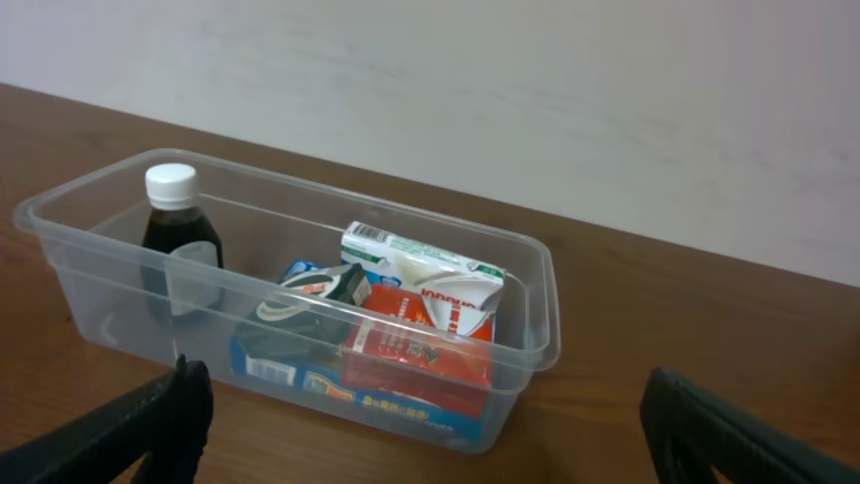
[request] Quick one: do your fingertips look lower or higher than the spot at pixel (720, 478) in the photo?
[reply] higher
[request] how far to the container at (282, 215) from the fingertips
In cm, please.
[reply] ~28.6 cm
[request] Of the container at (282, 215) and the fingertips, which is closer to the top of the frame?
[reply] the container at (282, 215)
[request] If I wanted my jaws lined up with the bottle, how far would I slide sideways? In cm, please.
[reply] left 16.2 cm
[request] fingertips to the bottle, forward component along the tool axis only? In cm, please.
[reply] ~18.7 cm
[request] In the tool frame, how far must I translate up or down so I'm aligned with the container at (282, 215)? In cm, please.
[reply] down 5.7 cm
